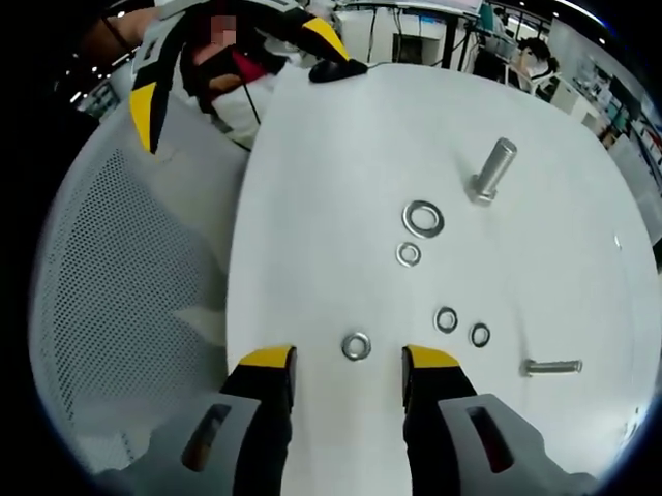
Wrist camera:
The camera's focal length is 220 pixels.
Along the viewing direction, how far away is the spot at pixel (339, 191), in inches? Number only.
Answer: 7.2
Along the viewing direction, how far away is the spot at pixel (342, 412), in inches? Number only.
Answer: 4.5
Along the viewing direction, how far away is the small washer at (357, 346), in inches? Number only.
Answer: 5.2
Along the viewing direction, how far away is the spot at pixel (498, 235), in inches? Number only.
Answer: 6.0
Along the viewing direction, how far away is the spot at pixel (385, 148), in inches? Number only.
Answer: 7.9
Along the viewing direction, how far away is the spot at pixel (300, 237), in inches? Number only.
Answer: 6.6
